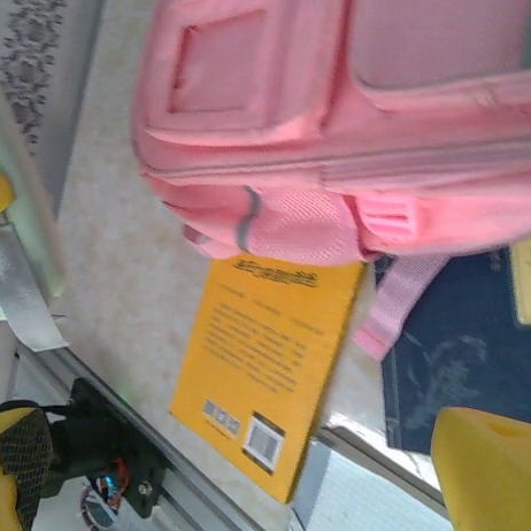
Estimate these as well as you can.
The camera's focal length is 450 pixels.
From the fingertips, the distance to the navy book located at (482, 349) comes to 21.2 cm.
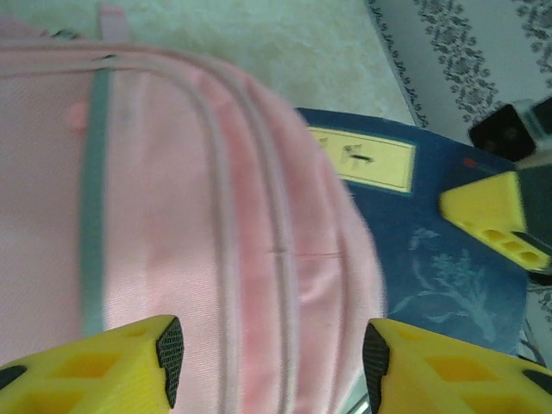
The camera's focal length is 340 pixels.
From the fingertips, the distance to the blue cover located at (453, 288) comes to 13.4 cm.
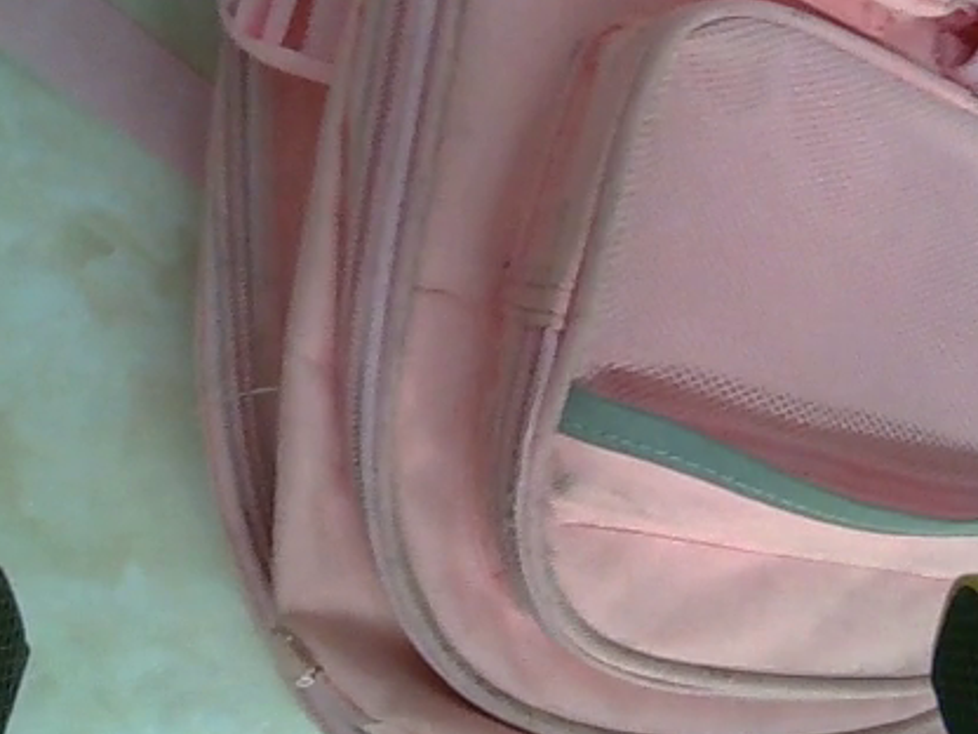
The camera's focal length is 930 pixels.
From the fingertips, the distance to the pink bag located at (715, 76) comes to 12.7 cm.
